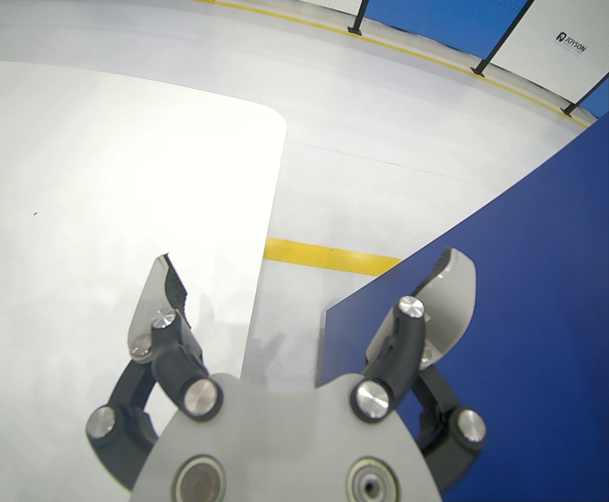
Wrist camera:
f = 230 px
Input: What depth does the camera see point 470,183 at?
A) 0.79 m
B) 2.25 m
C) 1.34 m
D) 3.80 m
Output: C
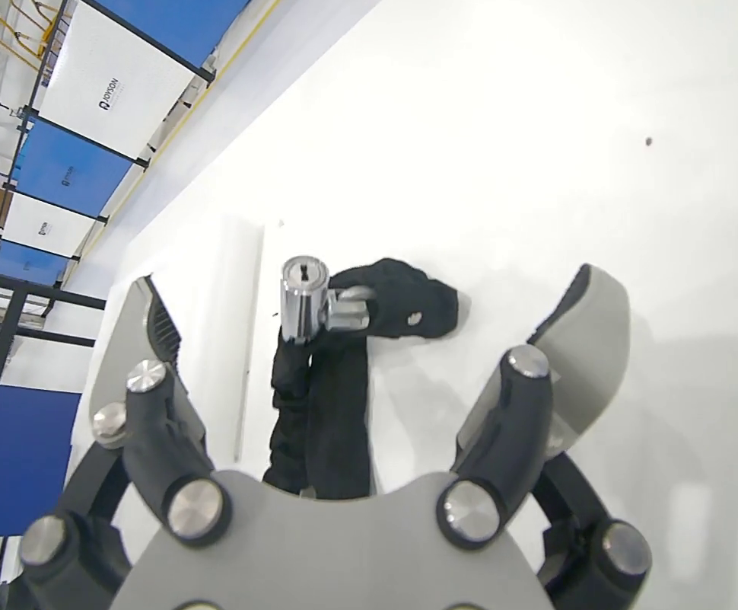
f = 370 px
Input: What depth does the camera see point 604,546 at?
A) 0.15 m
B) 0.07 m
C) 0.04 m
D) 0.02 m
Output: B
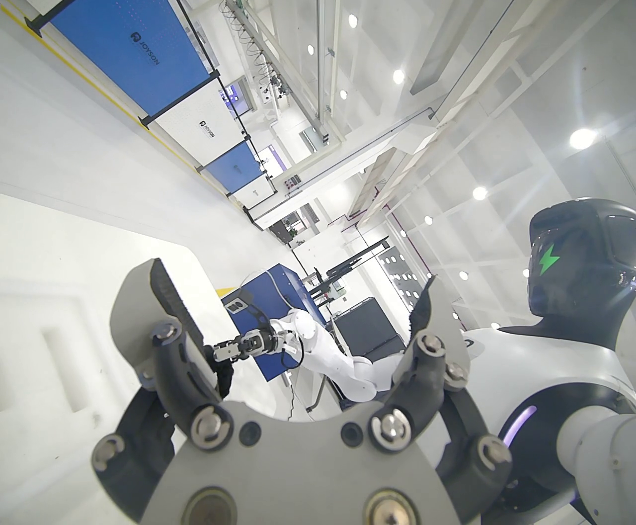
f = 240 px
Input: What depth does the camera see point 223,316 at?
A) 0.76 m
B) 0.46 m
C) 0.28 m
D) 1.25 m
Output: A
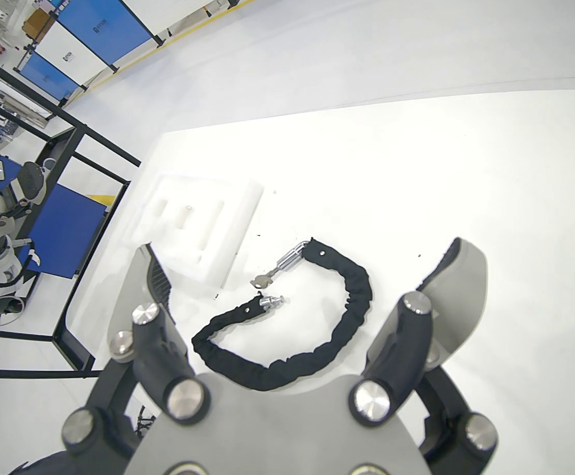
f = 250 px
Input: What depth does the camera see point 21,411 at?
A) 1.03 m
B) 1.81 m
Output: B
